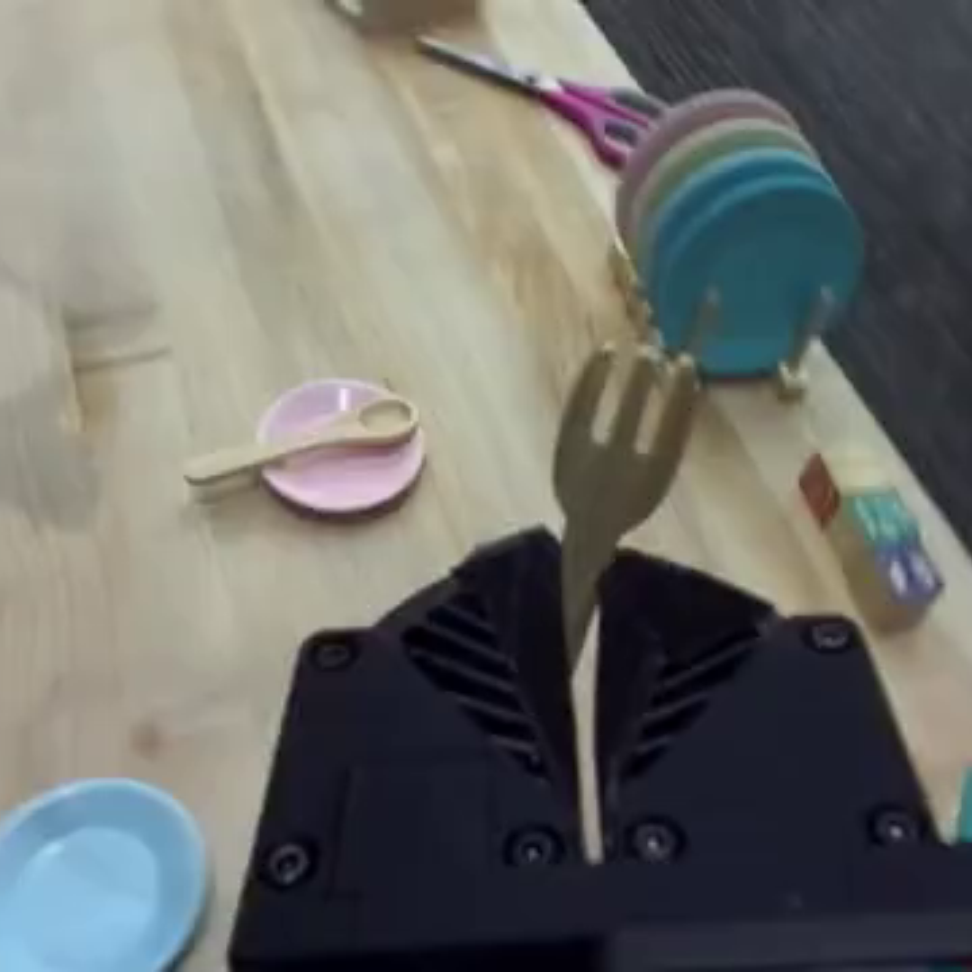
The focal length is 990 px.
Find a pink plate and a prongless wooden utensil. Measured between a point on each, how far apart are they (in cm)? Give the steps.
Pink plate: pixel (336, 481), depth ≈ 46.1 cm
Prongless wooden utensil: pixel (379, 422), depth ≈ 47.8 cm
Gap across the image ≈ 3.3 cm
Depth gap = 47.8 − 46.1 = 1.7 cm
Straight-line distance = √(gap across the image² + depth gap²) = √(3.3² + 1.7²) = 3.7 cm
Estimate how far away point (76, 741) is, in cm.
37.7
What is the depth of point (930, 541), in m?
0.517
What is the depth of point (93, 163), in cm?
57.1
